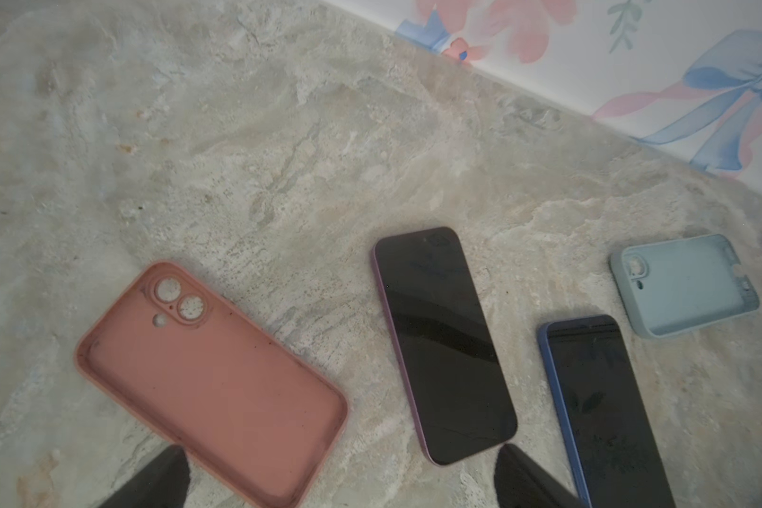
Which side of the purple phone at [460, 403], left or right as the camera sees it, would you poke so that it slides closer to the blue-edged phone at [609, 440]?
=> left
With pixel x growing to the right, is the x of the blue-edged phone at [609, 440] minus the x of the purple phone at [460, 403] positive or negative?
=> positive
